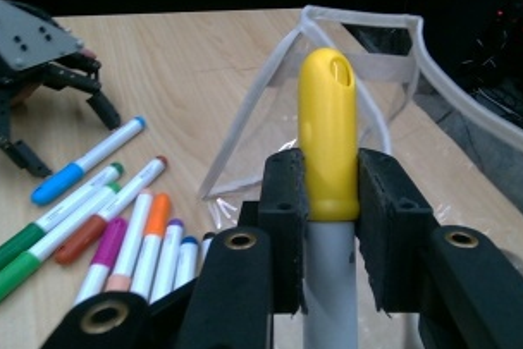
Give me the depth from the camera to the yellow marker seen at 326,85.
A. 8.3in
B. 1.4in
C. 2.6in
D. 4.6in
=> D
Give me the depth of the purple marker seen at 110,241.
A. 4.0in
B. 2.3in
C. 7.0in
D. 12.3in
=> D
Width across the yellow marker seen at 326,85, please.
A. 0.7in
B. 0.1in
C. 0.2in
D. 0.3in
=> A
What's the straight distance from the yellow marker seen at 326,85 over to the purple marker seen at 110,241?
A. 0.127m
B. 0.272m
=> B
